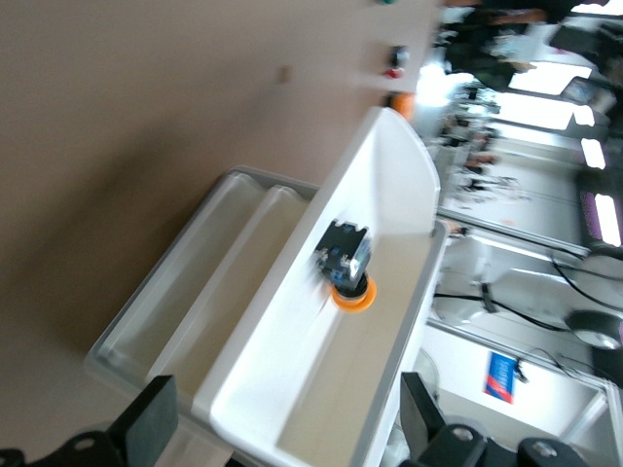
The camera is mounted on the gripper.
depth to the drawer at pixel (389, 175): 0.403 m
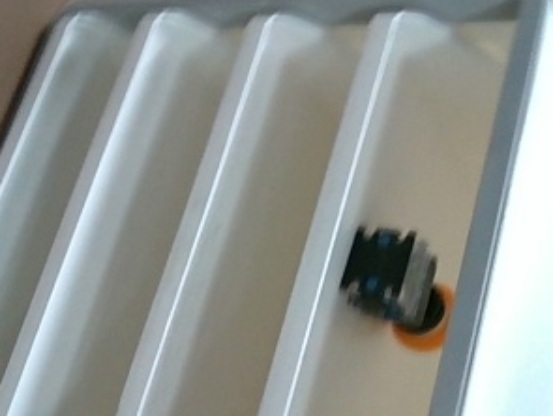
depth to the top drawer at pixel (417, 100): 0.346 m
